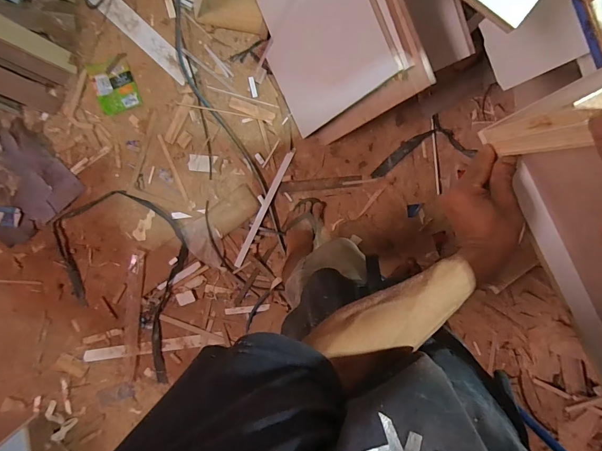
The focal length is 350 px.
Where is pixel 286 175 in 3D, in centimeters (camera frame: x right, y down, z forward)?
(-5.3, -18.4, 124.8)

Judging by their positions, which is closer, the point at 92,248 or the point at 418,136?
the point at 418,136

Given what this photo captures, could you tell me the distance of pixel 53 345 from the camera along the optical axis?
1.45 meters

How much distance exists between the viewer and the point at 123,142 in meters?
1.28

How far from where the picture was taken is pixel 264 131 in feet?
4.04

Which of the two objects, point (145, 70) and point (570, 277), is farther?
point (145, 70)

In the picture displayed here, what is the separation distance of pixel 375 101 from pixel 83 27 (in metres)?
1.09

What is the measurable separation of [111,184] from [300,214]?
2.305ft

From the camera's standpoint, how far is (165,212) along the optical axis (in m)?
1.28

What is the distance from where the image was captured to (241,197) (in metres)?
1.27

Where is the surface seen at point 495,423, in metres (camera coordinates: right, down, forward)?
(0.172, 0.175, 0.310)

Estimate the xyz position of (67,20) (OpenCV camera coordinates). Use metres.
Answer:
(-0.821, -0.722, 1.205)

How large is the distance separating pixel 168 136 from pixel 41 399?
123.4cm

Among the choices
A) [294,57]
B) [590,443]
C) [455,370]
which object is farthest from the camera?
[590,443]

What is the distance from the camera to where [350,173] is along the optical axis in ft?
4.03

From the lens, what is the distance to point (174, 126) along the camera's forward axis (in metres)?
1.25

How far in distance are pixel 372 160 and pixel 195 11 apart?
799 mm

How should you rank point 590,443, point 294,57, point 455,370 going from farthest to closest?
point 590,443 → point 294,57 → point 455,370

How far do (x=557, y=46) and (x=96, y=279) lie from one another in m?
1.59

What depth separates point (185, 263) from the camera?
1.31m

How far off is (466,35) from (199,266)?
111.0cm

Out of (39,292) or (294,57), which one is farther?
(39,292)

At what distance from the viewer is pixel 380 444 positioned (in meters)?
0.21
